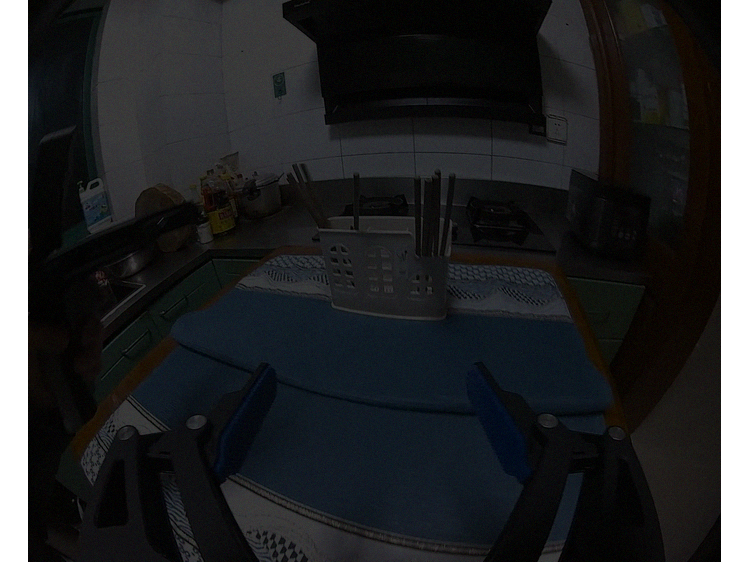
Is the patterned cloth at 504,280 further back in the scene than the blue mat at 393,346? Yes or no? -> Yes.
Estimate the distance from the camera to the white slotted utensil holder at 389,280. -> 402 mm.
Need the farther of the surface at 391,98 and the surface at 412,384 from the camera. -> The surface at 391,98.
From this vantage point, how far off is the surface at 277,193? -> 1201 mm.
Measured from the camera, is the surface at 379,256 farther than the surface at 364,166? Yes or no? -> No.
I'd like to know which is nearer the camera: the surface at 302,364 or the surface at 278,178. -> The surface at 302,364.
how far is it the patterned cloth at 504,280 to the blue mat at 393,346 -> 268 mm.
